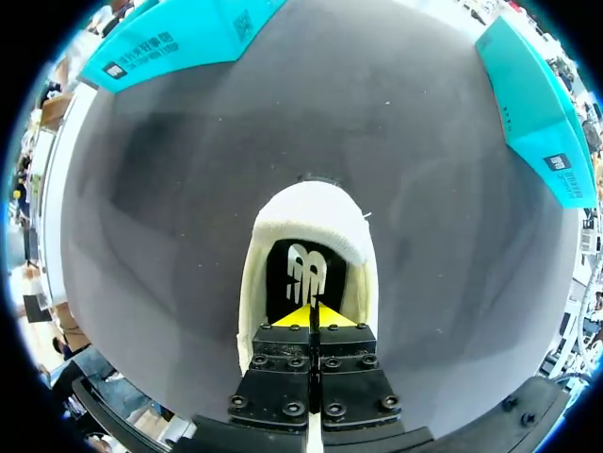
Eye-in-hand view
Tell me how far into the scene the insole at x=306, y=270 sits, measured from the camera. In inches, please. Return JSON.
Answer:
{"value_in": 5.4}
Need to know if the surface at x=333, y=95 is further from the camera than the surface at x=279, y=360. Return JSON.
Answer:
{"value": true}
What depth does the camera see the surface at x=416, y=101 at? In inches, please. Return JSON.
Answer:
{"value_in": 6.9}
What is the depth value of the surface at x=258, y=206? In inches, please. Return JSON.
Answer:
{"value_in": 7.1}
What's the distance to the surface at x=201, y=314 from the camera position? In inches, please. Return JSON.
Answer:
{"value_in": 7.3}
